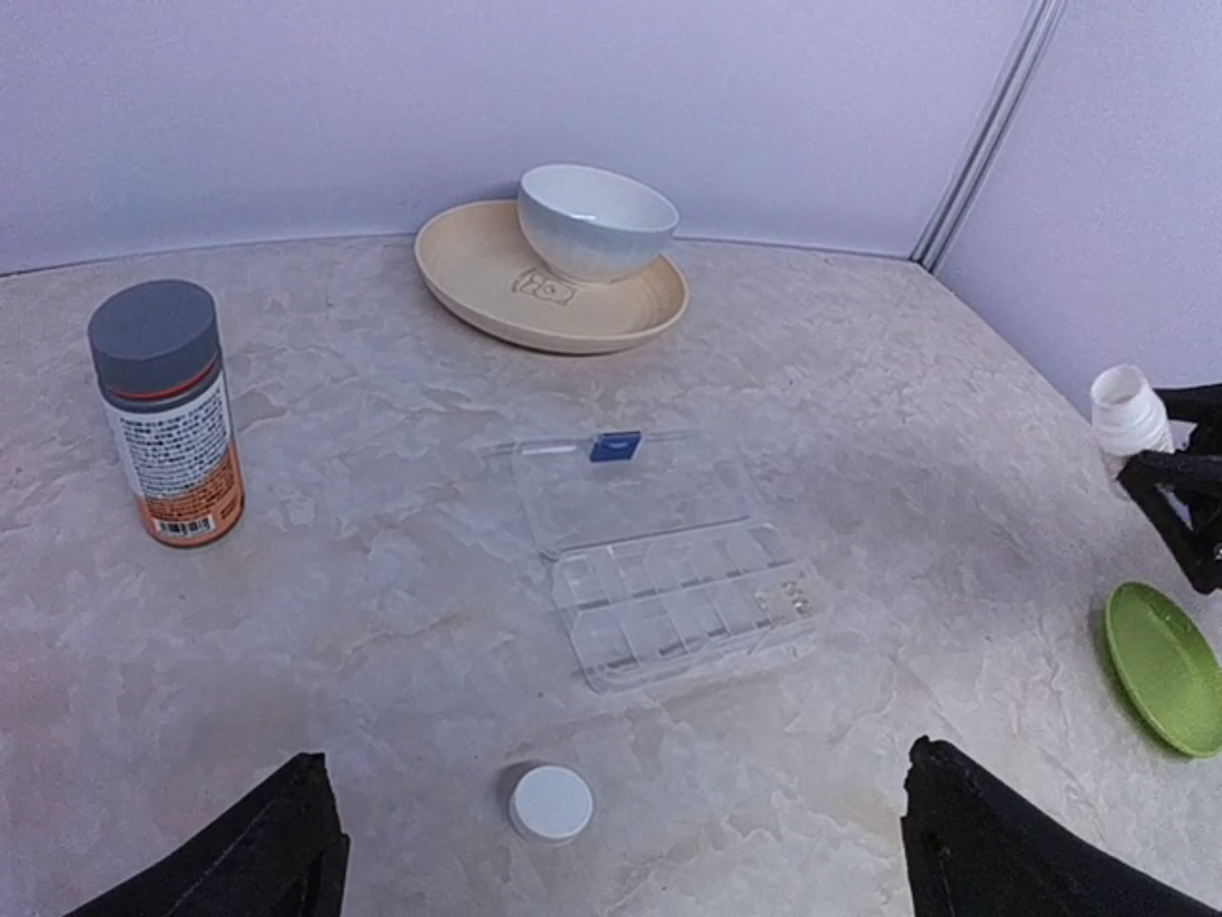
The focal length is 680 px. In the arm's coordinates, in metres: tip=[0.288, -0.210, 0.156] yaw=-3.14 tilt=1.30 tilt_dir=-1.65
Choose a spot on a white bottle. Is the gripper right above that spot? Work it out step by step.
White bottle: pixel (1131, 425)
Spot straight below the gripper: below the image
Gap right in the image ≈ 0.200 m
Gap up in the image ≈ 0.124 m
Image right, in the arm's axes = (cos(yaw), sin(yaw)) = (cos(-3.14), sin(-3.14)) = (-1.000, -0.002)
Image up, in the arm's axes = (-sin(yaw), cos(yaw)) = (0.002, -1.000)
Move = gap right × image right + gap up × image up = 0.200 × (-1.000, -0.002) + 0.124 × (0.002, -1.000) = (-0.200, -0.124) m
Goal = tip + move = (0.288, -0.210) + (-0.200, -0.124) = (0.088, -0.334) m
Distance to move = √((-0.200)² + (-0.124)²) = 0.235 m
Lined up (within 0.02 m)? 0.235 ≥ 0.02, so no
